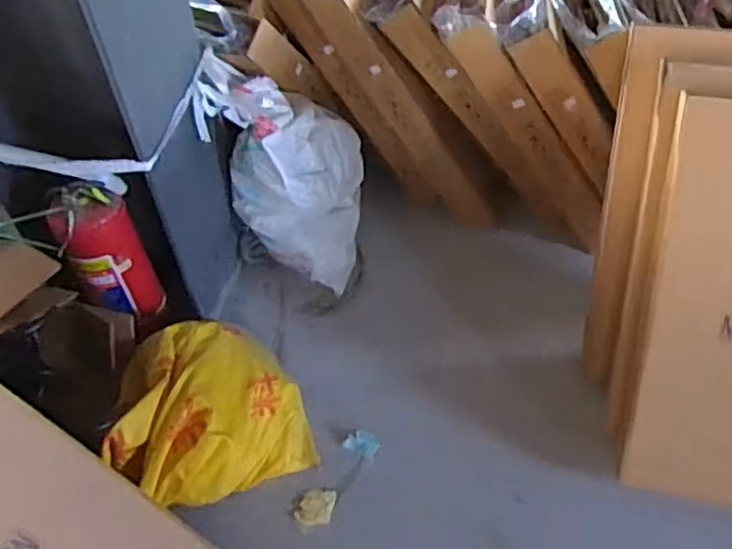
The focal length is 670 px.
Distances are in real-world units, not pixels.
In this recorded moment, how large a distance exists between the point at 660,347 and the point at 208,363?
0.960m

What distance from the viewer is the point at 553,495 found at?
60.07 inches

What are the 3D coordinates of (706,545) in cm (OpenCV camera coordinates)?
(70.1, 54.7, 138.8)

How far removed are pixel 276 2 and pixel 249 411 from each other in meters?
1.065

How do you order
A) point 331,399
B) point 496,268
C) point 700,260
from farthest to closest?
point 496,268 > point 331,399 > point 700,260

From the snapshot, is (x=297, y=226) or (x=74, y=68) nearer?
(x=74, y=68)

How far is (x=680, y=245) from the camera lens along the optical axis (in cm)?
124.0

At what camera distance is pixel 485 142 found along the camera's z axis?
1837 mm

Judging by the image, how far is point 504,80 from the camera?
1.563m

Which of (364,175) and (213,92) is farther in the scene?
(364,175)

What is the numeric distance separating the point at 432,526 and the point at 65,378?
85.4 cm

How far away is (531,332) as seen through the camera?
5.829 ft

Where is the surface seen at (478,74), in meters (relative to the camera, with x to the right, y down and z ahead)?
(0.280, -0.497, 1.582)

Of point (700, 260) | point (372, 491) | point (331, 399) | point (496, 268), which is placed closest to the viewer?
point (700, 260)

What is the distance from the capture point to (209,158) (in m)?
1.706

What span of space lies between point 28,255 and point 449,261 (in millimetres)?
1093

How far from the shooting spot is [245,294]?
6.576 ft

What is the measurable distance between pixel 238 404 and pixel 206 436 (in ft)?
0.326

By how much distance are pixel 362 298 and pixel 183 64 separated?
0.805 m

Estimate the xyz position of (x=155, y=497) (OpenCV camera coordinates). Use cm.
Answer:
(-40.4, 42.8, 145.4)

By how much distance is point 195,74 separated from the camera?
5.123ft

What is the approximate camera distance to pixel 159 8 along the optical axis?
1.366 metres

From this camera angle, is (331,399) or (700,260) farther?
(331,399)
